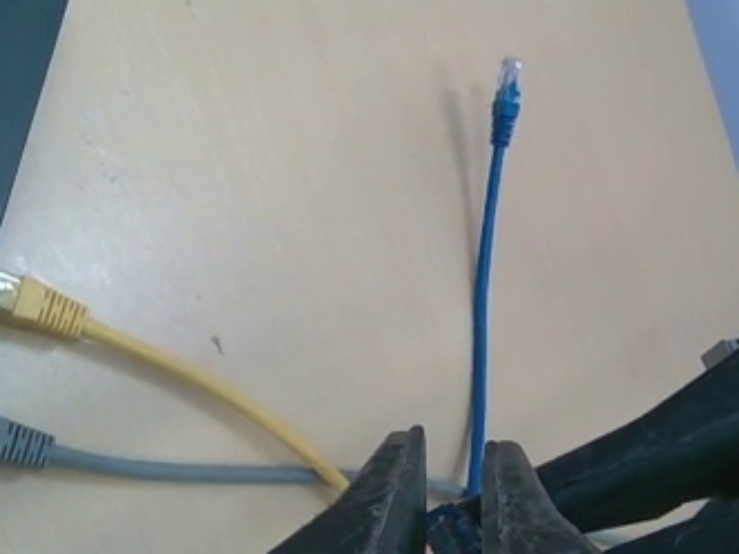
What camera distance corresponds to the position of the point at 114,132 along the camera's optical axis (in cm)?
33.1

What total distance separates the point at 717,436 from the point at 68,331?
21.3cm

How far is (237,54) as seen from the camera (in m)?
0.377

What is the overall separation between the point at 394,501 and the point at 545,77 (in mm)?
452

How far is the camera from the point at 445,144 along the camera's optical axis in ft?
1.474

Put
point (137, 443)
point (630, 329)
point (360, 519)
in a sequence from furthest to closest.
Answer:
point (630, 329) > point (137, 443) > point (360, 519)

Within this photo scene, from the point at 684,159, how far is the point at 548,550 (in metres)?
0.584

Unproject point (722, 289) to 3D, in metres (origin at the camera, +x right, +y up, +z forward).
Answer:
(0.261, -0.008, 0.621)

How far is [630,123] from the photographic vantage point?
0.579m

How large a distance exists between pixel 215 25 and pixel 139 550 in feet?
0.678

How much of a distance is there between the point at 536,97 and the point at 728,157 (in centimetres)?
24.9

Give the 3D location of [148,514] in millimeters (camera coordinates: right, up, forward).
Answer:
(-74, -81, 302)

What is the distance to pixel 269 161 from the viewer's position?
373mm

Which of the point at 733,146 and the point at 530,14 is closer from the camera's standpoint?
the point at 530,14

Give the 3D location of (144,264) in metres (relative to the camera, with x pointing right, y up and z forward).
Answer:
(-0.079, 0.004, 0.326)

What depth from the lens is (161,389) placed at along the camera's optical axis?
0.318 meters

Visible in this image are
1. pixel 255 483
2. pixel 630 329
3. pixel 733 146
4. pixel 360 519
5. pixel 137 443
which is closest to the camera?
pixel 360 519

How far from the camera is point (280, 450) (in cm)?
34.3

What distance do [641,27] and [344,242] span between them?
1.147 ft

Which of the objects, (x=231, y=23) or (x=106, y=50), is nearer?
(x=106, y=50)

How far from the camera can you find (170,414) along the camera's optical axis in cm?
31.7

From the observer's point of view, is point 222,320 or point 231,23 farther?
point 231,23

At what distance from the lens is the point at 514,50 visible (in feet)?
1.669
